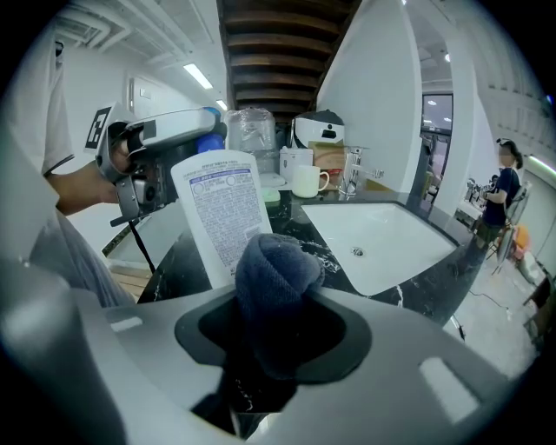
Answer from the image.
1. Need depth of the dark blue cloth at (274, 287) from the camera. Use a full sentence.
In this image, the depth of the dark blue cloth at (274, 287) is roughly 0.072m.
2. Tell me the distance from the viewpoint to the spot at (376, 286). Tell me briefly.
The depth of the spot at (376, 286) is 0.146m.
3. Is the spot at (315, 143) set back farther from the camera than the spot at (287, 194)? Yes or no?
Yes.
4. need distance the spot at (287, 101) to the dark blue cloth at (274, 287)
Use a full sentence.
The spot at (287, 101) and the dark blue cloth at (274, 287) sit about 2.477m from each other.
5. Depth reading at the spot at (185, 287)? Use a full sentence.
The range from the camera to the spot at (185, 287) is 0.142m.
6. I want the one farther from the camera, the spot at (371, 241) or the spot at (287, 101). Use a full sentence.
Checking the spot at (371, 241) against the spot at (287, 101), the farther from the camera turns out to be the spot at (287, 101).
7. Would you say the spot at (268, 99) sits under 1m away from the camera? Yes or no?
No.
